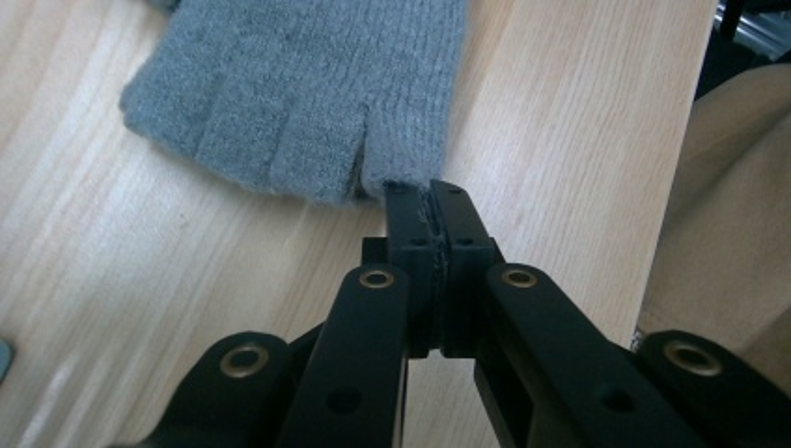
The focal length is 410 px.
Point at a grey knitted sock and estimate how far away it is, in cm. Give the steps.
Position in the image: (290, 90)
Edge pixels: (122, 101), (448, 101)
Size in the image = 448 − 122 = 326 px
True size ≈ 9.2 cm
Distance from the camera = focal length × true size ÷ size in the image = 410 × 9.2 ÷ 326 = 11.6 cm
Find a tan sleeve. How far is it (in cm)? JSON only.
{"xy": [717, 294], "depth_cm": 15.5}
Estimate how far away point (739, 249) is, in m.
0.157
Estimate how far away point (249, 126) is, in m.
0.104
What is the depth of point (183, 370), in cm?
11.7
